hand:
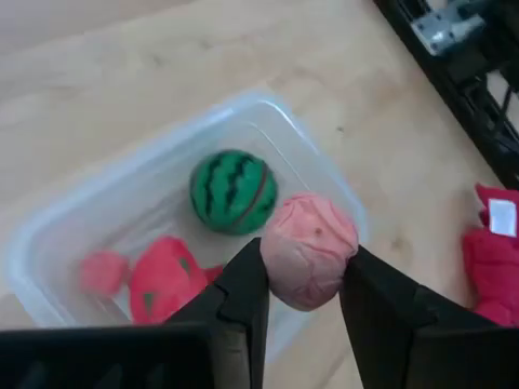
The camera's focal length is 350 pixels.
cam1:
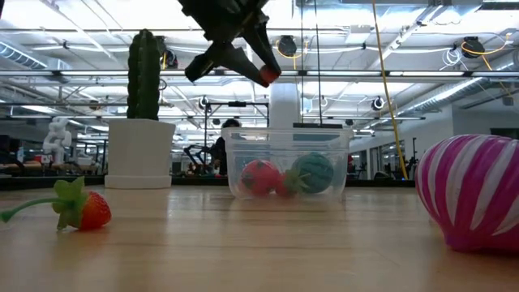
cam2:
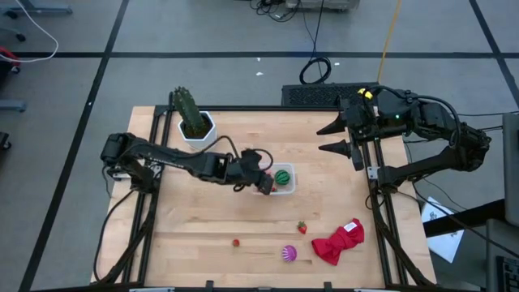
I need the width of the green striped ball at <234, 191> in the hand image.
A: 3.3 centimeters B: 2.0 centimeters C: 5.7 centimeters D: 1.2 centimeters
C: 5.7 centimeters
